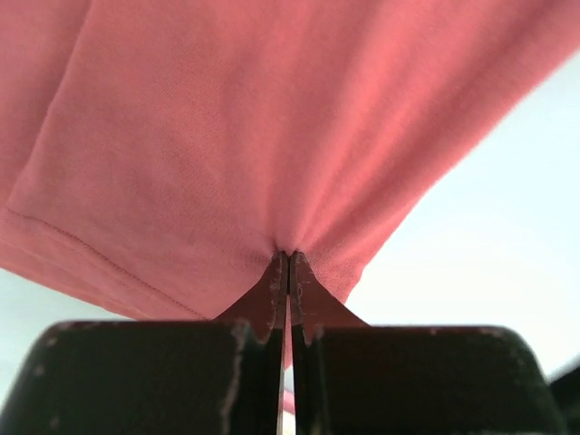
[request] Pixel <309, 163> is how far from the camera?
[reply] From where the picture was taken, pixel <309, 163> is about 0.135 metres away.
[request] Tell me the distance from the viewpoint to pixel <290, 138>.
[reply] The camera is separated from pixel <290, 138> by 0.133 metres.
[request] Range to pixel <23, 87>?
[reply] Pixel <23, 87> sits 0.131 metres from the camera.
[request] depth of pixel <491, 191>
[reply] From where the picture was taken, pixel <491, 191> is about 0.151 metres away.
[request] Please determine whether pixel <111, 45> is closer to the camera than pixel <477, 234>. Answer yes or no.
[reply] yes
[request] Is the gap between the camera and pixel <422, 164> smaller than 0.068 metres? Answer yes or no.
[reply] no
